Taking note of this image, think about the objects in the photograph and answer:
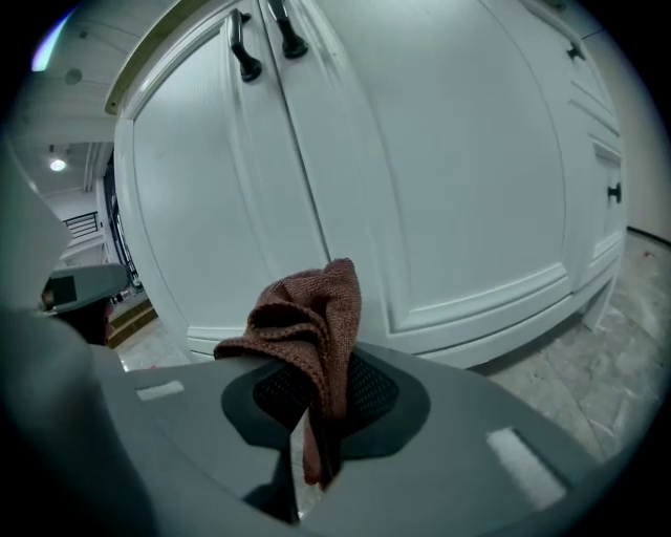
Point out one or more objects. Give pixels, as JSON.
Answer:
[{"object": "door panels", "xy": [419, 189]}, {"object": "cloth", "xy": [309, 325]}]

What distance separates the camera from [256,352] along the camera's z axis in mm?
68

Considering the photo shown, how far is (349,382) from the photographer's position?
0.09 meters

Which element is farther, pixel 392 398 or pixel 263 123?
pixel 263 123

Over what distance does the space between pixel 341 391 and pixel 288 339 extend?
0.157ft

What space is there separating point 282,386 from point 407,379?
0.06 m

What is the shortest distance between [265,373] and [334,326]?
0.04m

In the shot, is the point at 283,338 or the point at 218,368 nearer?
the point at 218,368

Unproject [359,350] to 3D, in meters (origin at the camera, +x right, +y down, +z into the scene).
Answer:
(0.014, 0.049, 0.083)

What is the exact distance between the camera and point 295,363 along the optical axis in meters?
0.07

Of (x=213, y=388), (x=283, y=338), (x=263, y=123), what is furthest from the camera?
(x=263, y=123)

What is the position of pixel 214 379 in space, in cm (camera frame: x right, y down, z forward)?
(-4.5, 4.3, 4.3)

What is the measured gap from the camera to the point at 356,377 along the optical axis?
3.14 inches

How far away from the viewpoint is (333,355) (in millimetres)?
82

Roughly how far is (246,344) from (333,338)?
1.78 inches

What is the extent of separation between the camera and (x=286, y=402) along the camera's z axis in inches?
2.66

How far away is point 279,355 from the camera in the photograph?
2.62 inches

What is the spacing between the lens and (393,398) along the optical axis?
4.9cm
